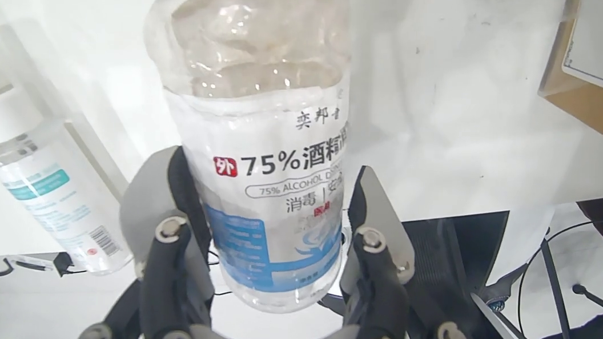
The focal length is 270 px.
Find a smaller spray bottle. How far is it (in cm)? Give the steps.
Location: (32, 154)
Edges: (1, 181), (64, 124)
Size in pixels = √((64 − 1)² + (181 − 124)²) = 85 px
Actual size ≈ 3.9 cm
Depth = focal length × actual size / size in pixels = 270 × 3.9 / 85 = 12.4 cm
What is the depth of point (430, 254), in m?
0.648
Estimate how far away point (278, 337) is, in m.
1.598
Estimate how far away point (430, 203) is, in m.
0.177
